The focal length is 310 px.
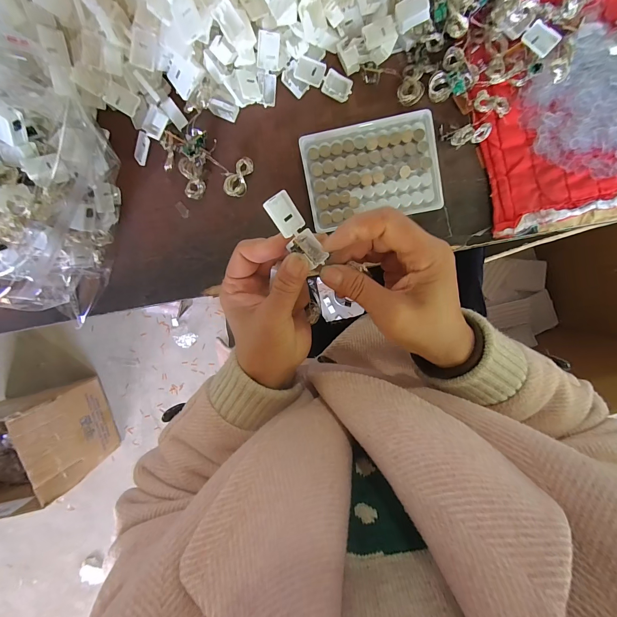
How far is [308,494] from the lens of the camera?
0.635 ft

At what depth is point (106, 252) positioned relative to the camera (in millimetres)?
334

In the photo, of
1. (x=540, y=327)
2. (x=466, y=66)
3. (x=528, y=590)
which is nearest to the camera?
(x=528, y=590)

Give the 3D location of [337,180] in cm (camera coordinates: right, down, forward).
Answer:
(2.9, -12.8, 31.0)

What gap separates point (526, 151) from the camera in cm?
30.6

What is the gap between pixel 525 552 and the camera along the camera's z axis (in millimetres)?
139

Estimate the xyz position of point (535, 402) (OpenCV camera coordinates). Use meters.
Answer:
(0.183, 0.076, 0.250)

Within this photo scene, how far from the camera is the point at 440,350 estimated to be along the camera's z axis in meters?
0.218

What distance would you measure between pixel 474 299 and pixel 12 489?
1.442m

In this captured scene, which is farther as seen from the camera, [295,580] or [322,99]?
[322,99]

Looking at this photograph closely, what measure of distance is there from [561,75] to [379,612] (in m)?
0.437

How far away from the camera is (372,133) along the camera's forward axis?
0.305 metres

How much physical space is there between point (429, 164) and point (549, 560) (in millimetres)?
305

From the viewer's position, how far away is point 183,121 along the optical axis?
30.8cm

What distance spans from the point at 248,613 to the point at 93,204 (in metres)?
0.329

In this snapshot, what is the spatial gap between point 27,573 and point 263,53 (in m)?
1.901

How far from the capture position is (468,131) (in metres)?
0.291

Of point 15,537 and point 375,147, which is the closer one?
point 375,147

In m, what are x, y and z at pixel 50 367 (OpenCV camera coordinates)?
(-0.951, 0.215, 1.143)

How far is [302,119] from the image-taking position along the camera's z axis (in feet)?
1.035

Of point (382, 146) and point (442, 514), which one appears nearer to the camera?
point (442, 514)

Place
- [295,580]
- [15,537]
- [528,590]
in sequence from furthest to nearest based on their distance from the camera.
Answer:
[15,537] → [295,580] → [528,590]

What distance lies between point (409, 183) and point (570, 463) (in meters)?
0.255
